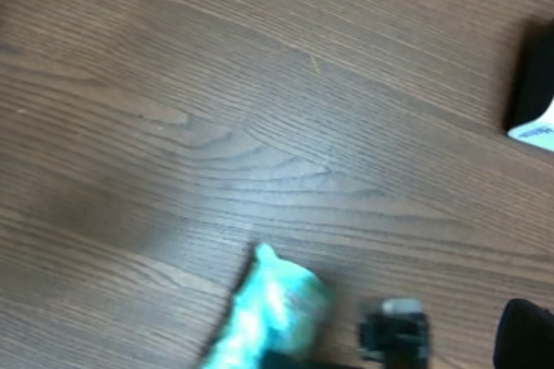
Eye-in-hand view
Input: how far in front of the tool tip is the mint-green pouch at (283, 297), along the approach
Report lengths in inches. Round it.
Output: Approximately 9 in.
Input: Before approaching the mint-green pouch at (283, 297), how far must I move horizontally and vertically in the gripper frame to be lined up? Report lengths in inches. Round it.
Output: Right by 2 in and down by 8 in.
